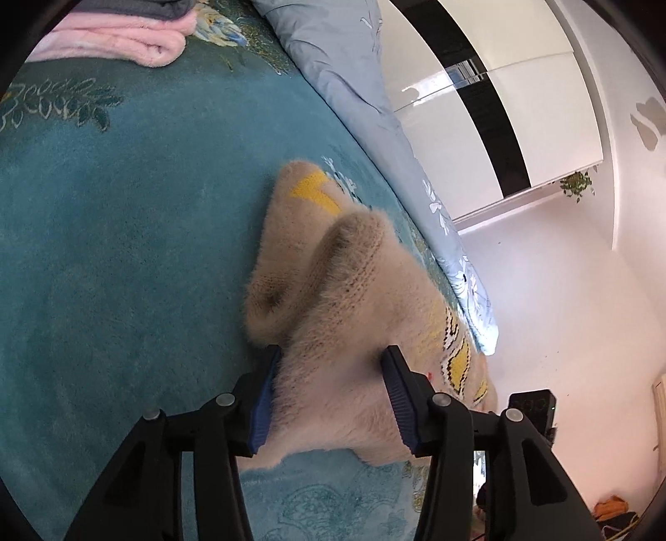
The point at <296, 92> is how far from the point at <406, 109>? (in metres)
My estimate is 1.411m.
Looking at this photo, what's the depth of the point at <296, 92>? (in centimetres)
It's roughly 38.7cm from the lens.
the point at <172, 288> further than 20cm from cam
no
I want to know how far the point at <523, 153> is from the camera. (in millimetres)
Estimated at 1361mm.
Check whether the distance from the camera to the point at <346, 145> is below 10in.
no
